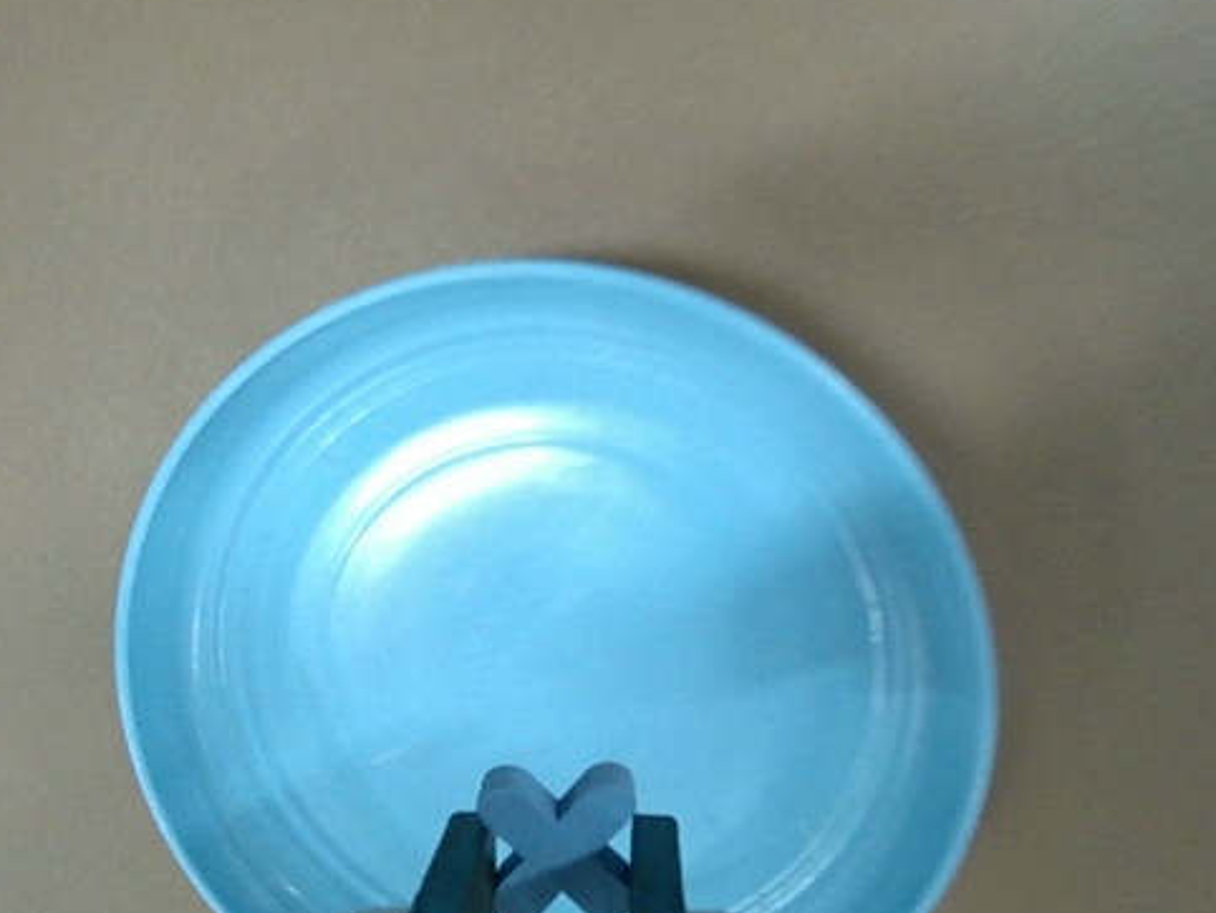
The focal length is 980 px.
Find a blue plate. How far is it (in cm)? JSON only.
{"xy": [543, 515], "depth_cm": 23.1}
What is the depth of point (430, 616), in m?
0.240
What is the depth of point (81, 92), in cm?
22.1
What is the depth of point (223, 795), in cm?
24.6
